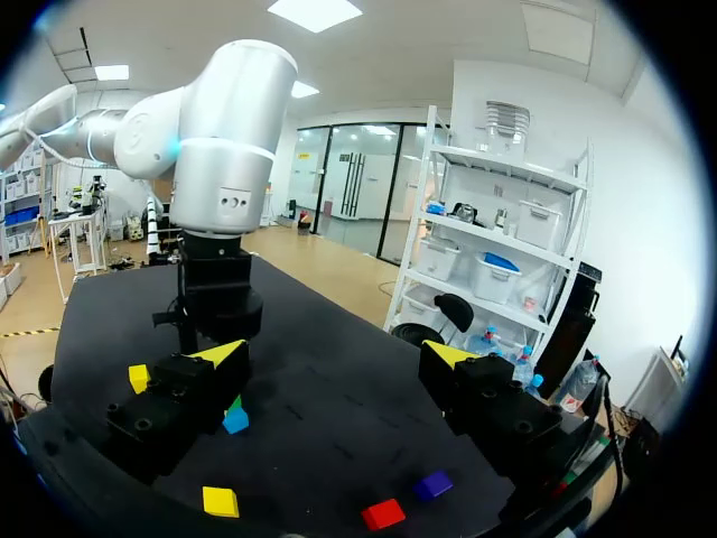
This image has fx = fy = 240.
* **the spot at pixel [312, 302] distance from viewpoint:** 23.2 in.
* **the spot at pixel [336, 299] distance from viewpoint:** 89.6 in.
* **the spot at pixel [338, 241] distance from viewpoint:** 168.6 in.
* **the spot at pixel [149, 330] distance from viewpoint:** 13.2 in.
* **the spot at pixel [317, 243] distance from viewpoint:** 158.3 in.
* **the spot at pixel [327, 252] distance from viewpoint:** 143.5 in.
